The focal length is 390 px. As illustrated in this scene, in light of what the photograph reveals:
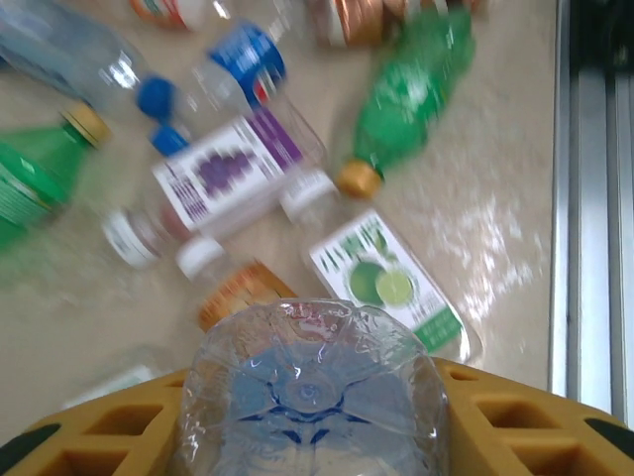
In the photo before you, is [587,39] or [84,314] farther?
[587,39]

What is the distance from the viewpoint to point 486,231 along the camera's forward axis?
0.960ft

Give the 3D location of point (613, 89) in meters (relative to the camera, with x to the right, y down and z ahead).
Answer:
(0.254, -0.123, 0.323)

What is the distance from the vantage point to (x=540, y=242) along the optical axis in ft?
0.948

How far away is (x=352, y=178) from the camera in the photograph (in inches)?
10.31

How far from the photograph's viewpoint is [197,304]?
0.282 meters

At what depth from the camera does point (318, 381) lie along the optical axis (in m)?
0.069

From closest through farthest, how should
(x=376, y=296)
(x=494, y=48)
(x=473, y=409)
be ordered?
(x=473, y=409) < (x=376, y=296) < (x=494, y=48)

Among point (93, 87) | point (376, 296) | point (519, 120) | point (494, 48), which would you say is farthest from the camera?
point (494, 48)

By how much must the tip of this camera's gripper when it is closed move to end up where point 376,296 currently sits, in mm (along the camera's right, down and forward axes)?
(39, 3, 146)

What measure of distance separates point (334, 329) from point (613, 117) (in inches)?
14.27

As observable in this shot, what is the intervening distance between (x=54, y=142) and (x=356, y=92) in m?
0.235

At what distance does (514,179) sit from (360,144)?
13.2 cm

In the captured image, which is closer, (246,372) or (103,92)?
(246,372)

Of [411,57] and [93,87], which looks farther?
[93,87]

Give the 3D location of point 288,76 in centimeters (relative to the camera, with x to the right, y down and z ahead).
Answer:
(-2.1, -13.8, 33.5)

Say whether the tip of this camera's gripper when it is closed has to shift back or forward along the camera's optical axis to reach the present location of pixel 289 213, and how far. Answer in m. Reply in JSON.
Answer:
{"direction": "forward", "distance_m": 0.178}

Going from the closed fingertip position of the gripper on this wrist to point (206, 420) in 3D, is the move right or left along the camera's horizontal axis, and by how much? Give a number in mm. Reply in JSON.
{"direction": "left", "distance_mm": 19}

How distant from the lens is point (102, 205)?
306 mm

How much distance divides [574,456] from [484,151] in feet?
0.955

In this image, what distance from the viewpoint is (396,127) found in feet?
0.860

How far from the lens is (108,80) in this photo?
0.962 feet

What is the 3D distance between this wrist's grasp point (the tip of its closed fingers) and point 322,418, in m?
0.030

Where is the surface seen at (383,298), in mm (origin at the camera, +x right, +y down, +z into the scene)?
(44, 39, 239)

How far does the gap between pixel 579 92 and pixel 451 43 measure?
0.436 feet

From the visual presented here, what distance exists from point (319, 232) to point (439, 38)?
6.56 inches

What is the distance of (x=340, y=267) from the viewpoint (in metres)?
0.244
